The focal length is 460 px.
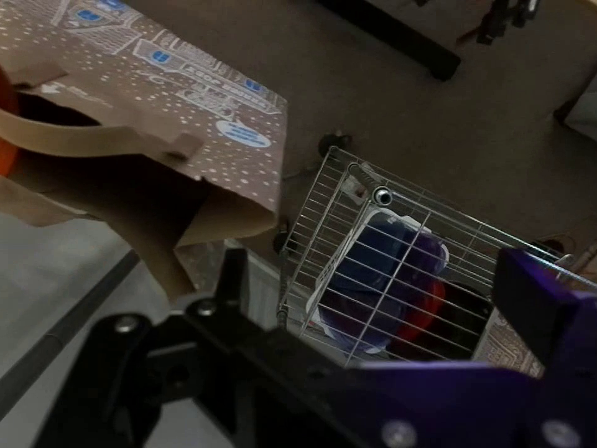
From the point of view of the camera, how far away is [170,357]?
11.0 centimetres

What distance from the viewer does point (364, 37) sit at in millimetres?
1587

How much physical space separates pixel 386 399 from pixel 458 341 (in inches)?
37.52

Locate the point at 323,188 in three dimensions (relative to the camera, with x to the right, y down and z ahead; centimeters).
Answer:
(9.4, -13.5, 171.4)

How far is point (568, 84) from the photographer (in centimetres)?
164.8

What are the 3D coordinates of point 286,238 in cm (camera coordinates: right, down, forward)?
(-4.3, 5.1, 166.6)

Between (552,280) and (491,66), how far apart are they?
5.604 feet

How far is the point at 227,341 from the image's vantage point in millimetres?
102

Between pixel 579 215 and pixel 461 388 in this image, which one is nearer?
pixel 461 388

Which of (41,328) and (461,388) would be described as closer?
(461,388)

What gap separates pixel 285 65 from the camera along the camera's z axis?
63.27 inches

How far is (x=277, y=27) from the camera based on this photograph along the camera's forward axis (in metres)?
1.577

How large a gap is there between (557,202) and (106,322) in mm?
1966

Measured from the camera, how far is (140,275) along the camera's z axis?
110.9 centimetres

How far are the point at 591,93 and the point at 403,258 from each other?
42.91 inches

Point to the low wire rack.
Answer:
(467,231)

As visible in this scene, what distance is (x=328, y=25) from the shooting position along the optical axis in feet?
5.175

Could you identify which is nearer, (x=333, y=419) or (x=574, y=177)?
(x=333, y=419)
